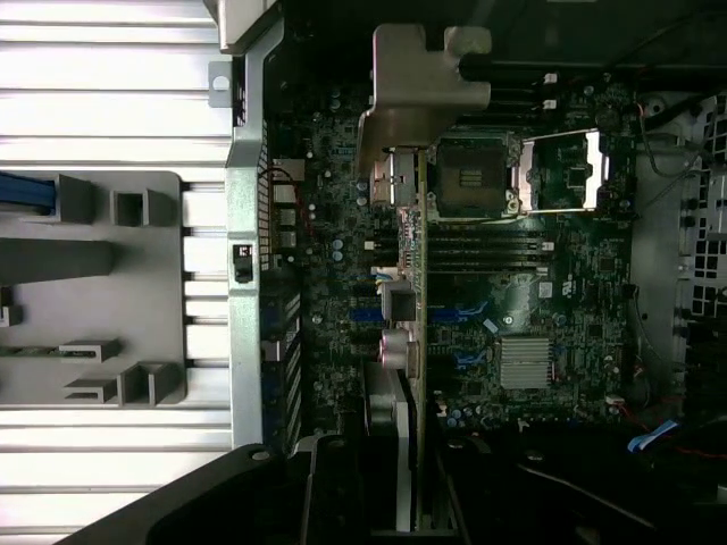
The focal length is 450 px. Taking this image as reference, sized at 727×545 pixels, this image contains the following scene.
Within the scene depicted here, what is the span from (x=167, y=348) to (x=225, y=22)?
11.06 inches

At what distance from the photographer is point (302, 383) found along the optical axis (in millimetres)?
390

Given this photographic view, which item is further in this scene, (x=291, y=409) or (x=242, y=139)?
(x=291, y=409)

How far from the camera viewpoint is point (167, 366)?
390 millimetres

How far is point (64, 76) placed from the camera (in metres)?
0.385

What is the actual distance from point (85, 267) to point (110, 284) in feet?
0.141

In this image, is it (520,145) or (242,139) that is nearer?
(242,139)

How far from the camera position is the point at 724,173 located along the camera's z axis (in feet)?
1.003

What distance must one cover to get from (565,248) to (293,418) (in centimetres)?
26.6

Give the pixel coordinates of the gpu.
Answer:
(418, 340)

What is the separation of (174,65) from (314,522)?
1.358 ft

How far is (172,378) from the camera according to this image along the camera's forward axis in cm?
39.4

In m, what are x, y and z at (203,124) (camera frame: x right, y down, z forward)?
(-0.138, -0.134, 0.389)

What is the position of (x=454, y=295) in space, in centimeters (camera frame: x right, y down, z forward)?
(8.0, 1.5, 38.5)

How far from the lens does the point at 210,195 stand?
394 millimetres

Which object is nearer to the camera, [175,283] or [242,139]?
[242,139]

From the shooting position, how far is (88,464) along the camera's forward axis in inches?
16.15

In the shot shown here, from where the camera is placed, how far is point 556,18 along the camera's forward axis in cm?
29.3
